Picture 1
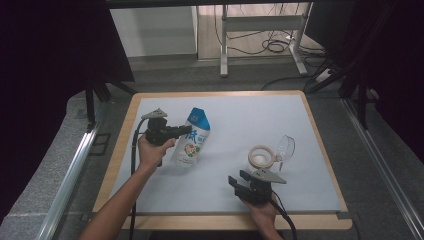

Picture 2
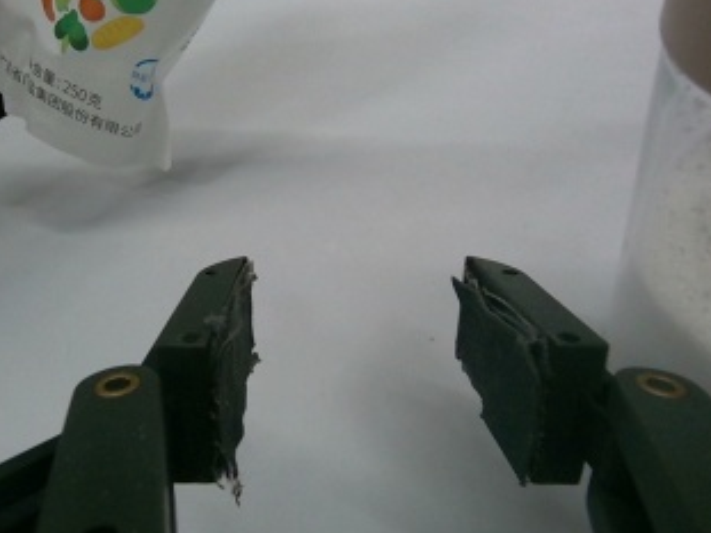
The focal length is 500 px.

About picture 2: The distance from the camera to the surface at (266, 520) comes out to 11.3cm.
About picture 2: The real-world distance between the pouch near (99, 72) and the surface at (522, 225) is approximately 16.6cm.
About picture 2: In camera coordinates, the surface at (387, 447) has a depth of 11.9cm.
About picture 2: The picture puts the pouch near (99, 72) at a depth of 18.5cm.
